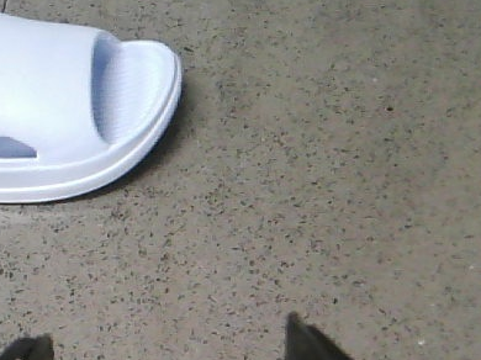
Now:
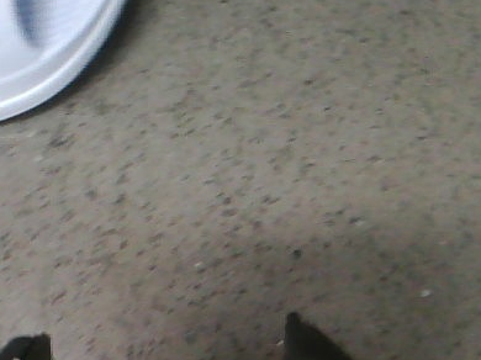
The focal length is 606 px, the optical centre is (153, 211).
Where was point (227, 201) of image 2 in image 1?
[251, 263]
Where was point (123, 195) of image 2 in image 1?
[167, 254]
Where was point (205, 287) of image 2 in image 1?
[235, 326]
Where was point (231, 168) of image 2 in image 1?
[253, 240]
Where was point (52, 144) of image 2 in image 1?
[112, 216]
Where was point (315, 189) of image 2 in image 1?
[323, 257]
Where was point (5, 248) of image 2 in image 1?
[71, 287]
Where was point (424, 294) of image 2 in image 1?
[420, 342]
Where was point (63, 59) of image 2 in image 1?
[128, 151]
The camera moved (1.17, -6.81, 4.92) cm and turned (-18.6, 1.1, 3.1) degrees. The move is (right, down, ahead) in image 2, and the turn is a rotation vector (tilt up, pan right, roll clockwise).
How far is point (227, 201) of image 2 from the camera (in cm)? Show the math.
In image 1: (251, 263)
Lens distortion: small
With the camera's turn undone = (251, 263) rotated by (18.6, -1.1, -3.1) degrees = (239, 58)
Parallax in y = 58 − 201 = -143 px
Pixels from centre = 58 − 211 = -153 px
Depth = (focal length × move down − pixels from centre × move ahead) / parallax = (606 × (-6.81) − (-153) × 4.92) / (-143) = (-4126.86 − (-752.76)) / (-143) = -3374.1 / (-143) = 23.6 cm
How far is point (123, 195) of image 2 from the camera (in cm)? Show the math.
In image 1: (167, 254)
Lens distortion: small
With the camera's turn undone = (167, 254) rotated by (18.6, -1.1, -3.1) degrees = (152, 53)
Parallax in y = 53 − 195 = -142 px
Pixels from centre = 53 − 211 = -158 px
Depth = (focal length × move down − pixels from centre × move ahead) / parallax = (606 × (-6.81) − (-158) × 4.92) / (-142) = (-4126.86 − (-777.36)) / (-142) = -3349.5 / (-142) = 23.6 cm
